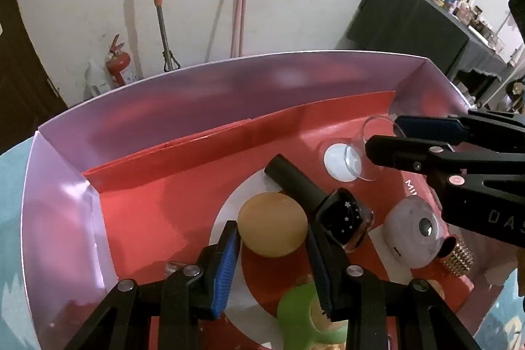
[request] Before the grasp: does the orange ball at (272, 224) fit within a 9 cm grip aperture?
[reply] Yep.
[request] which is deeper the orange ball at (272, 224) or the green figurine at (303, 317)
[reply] orange ball
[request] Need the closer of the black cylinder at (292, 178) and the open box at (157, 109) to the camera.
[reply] open box
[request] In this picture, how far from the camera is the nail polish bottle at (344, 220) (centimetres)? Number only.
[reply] 12.7
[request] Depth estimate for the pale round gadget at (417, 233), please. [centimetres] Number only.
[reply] 12.3
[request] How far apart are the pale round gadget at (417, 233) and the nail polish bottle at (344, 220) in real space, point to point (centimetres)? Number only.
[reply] 5.6
